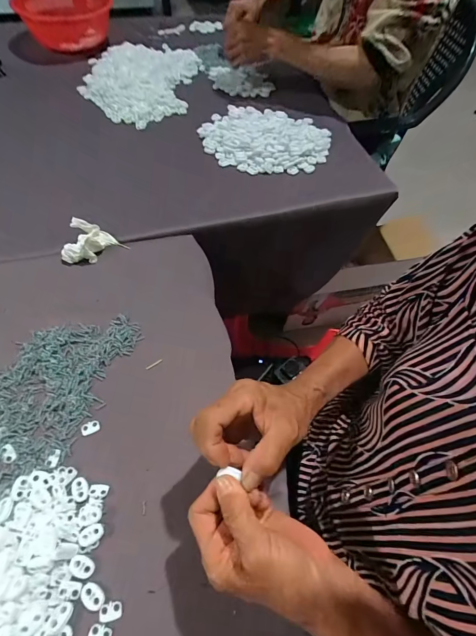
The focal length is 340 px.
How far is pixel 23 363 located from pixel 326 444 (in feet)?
1.242

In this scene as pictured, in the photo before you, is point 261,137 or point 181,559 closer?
point 181,559

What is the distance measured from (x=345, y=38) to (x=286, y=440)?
92.5 cm

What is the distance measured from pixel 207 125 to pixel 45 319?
52.2 cm

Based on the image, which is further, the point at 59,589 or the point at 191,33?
the point at 191,33

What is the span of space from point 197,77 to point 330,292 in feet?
2.058

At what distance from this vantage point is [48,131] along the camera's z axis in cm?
83.3

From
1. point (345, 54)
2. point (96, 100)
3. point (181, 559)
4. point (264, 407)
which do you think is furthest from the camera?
point (96, 100)

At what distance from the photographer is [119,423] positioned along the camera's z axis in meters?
0.384

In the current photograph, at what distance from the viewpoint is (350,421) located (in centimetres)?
40.7

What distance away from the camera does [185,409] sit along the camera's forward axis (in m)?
0.413

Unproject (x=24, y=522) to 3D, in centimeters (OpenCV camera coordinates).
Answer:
(-19.5, 18.7, 30.8)

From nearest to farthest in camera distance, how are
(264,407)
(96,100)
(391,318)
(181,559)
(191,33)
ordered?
(264,407)
(181,559)
(391,318)
(96,100)
(191,33)

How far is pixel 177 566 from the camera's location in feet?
1.023

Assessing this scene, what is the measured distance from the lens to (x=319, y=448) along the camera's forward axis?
0.418 meters

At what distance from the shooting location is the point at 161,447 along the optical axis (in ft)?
1.254

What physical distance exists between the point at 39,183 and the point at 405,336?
1013mm

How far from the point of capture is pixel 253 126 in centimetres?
69.0

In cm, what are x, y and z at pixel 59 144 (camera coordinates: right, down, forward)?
(-44.8, -43.7, 84.8)

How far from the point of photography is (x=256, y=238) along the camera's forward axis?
64.3cm

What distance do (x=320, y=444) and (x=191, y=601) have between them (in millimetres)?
210

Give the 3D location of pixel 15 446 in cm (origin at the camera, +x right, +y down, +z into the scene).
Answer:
(-23.4, 13.4, 35.3)

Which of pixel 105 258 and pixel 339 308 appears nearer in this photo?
pixel 105 258
